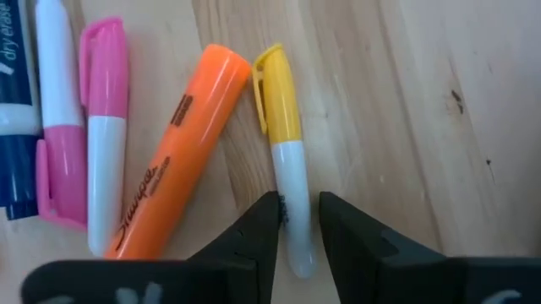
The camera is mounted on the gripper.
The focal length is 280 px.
Q: If I poke the orange highlighter at (173,152) on its right side, will it slide toward the centre of the photo?
A: No
Q: After releasing the orange highlighter at (173,152), which way in the camera image should the wrist move to get to the yellow-capped marker at (283,152), right or left?
A: Right
